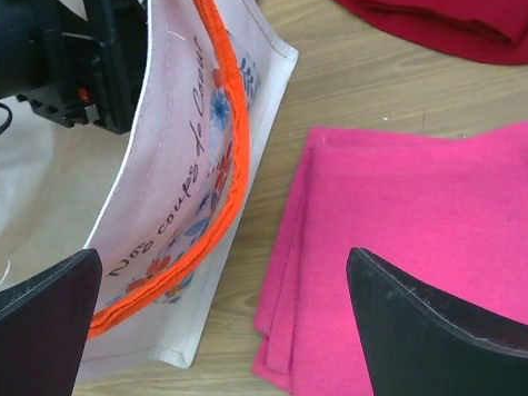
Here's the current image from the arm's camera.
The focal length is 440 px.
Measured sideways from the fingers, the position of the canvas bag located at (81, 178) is 14 cm left.
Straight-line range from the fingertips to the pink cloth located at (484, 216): 27 cm.
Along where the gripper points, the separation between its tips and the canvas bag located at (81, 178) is 19 cm.
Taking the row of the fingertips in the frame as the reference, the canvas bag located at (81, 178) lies above it.
